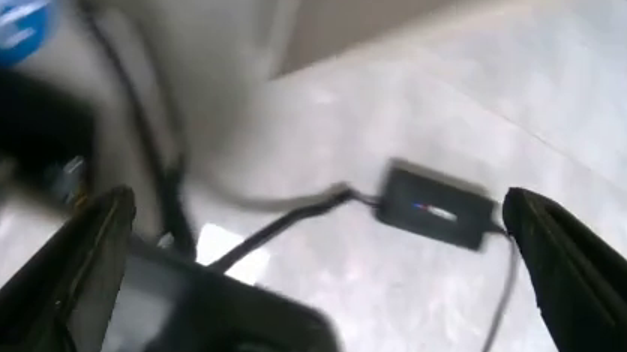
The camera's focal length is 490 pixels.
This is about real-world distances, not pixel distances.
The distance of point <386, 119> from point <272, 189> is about 22.8 cm.
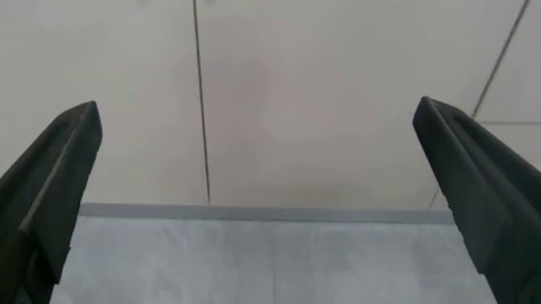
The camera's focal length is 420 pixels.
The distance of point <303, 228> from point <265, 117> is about 36.5 cm.
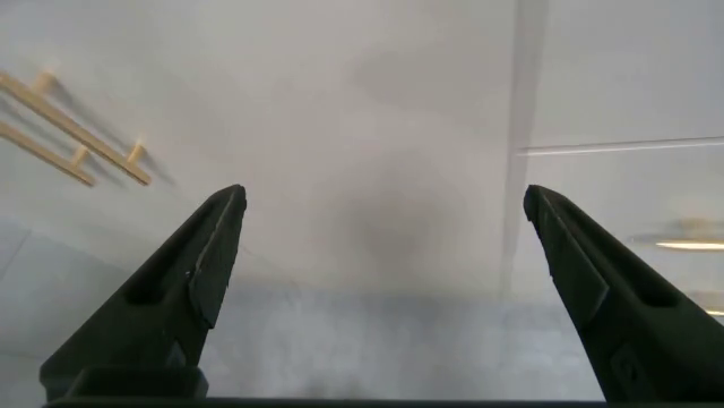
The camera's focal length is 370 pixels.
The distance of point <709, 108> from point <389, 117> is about 18.6 cm.
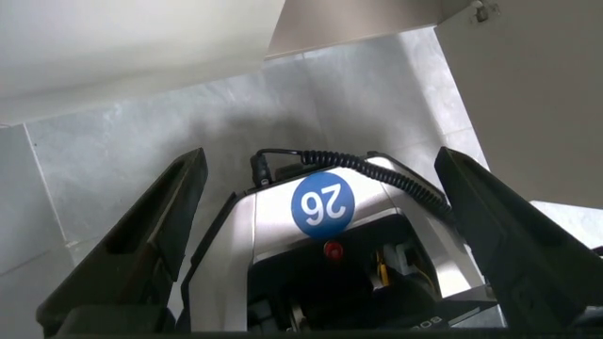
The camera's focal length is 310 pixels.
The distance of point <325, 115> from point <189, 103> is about 28.7 cm.
